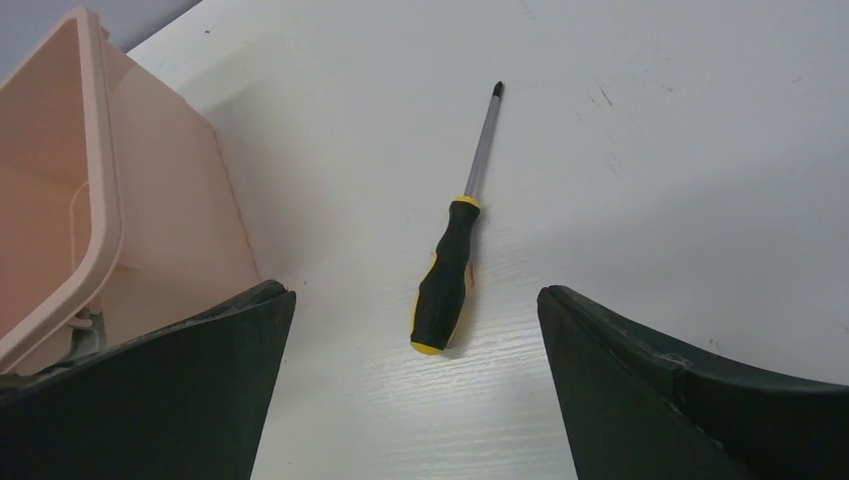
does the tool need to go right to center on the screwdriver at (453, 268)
yes
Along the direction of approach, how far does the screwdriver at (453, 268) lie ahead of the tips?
0.074 m
